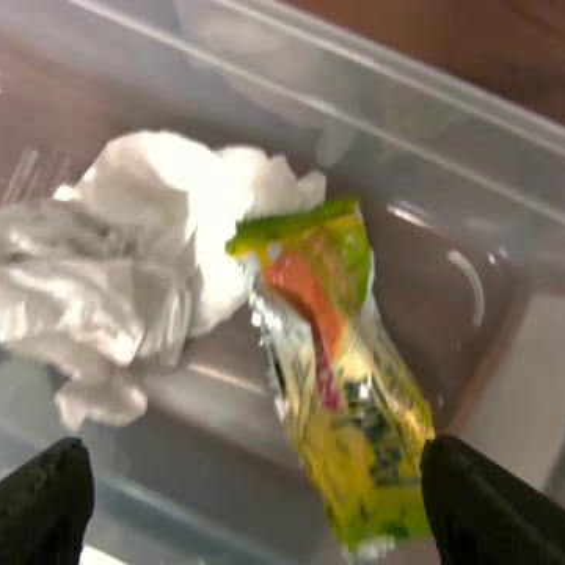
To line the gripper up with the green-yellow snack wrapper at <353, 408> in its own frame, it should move 35 millimetres right and 42 millimetres down.
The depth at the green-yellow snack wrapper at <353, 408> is 172 millimetres.
